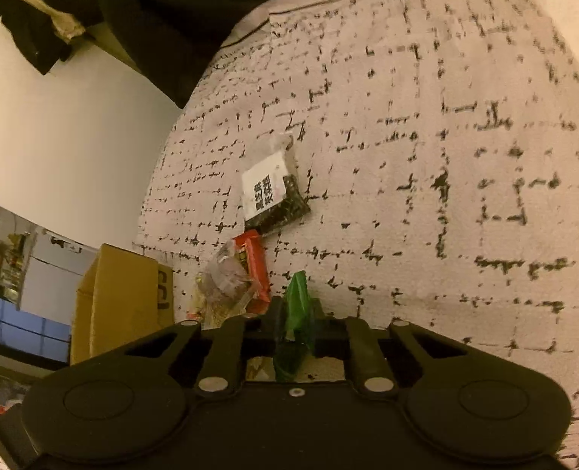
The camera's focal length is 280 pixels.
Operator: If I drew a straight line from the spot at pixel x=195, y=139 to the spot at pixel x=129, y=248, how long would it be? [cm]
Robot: That's roughly 111.0 centimeters.
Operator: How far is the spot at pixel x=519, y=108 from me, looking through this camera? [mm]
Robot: Around 113 millimeters.
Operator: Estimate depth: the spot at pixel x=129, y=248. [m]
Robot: Close to 1.258 meters.
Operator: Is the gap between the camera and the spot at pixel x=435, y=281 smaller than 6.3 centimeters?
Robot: nope
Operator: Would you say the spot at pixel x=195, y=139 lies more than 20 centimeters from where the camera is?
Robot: yep
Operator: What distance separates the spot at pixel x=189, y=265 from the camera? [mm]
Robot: 302 millimeters, roughly.
